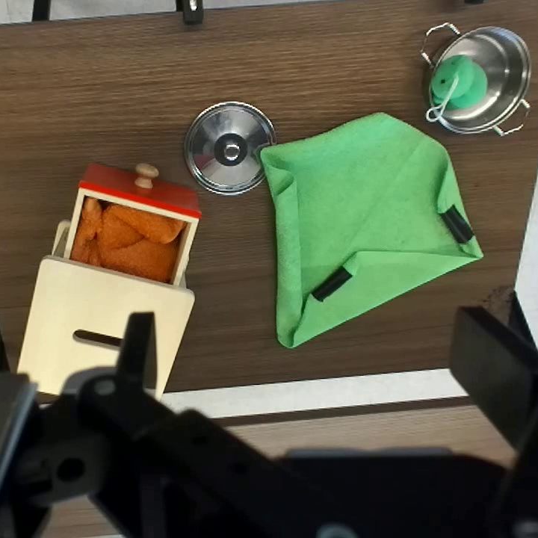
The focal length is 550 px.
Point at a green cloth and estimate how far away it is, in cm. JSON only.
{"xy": [370, 217], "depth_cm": 61.8}
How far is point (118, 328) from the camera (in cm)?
55.4
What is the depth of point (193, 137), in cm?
57.1
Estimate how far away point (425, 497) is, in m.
0.090
